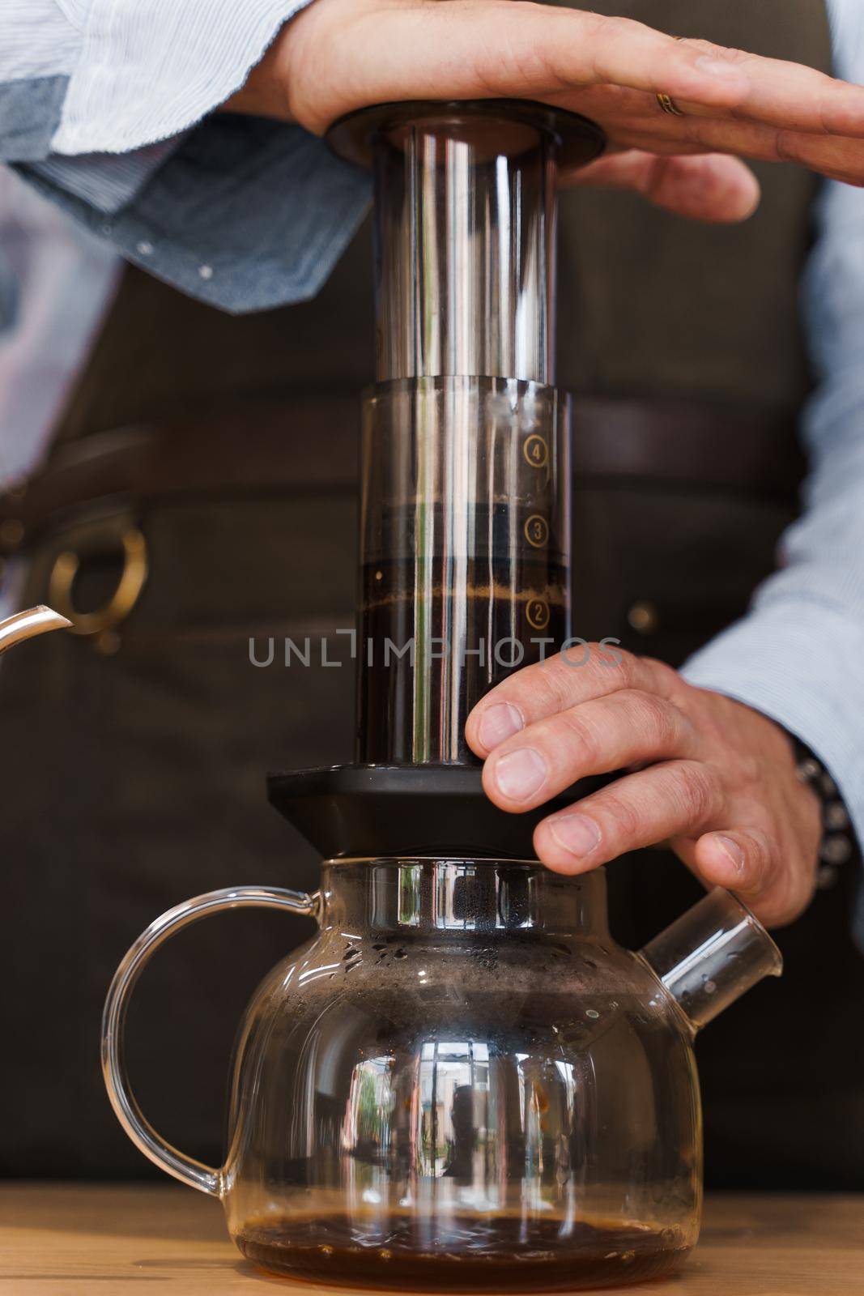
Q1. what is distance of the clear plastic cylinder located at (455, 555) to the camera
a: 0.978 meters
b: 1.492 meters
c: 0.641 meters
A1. c

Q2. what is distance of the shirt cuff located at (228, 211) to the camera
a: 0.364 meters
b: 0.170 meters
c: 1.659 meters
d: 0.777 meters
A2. d

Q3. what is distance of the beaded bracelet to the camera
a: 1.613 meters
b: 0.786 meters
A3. b

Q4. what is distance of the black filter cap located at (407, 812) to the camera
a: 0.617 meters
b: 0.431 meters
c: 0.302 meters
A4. a

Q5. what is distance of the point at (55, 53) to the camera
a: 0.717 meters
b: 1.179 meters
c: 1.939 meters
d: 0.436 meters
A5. a

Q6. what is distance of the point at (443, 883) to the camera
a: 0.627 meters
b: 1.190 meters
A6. a

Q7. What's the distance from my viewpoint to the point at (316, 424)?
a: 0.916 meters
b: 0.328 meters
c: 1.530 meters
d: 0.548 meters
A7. a

